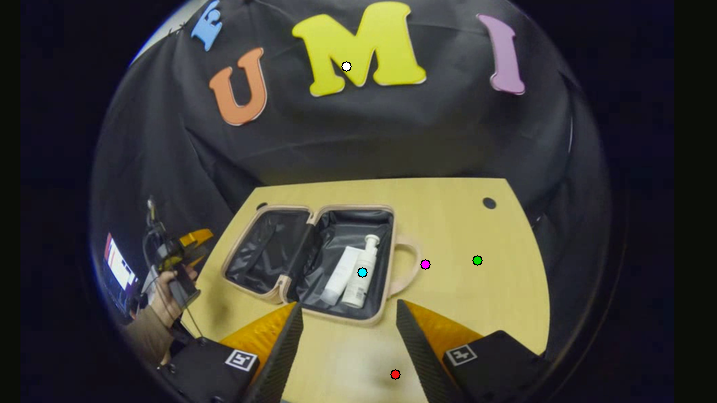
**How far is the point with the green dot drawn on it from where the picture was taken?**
0.484 m

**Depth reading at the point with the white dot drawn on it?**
0.569 m

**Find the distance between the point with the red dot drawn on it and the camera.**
0.296 m

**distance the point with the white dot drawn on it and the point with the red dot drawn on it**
0.888 m

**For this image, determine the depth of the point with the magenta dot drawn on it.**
0.512 m

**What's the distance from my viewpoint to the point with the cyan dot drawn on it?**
0.459 m

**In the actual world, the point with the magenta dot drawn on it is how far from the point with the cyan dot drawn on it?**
0.164 m

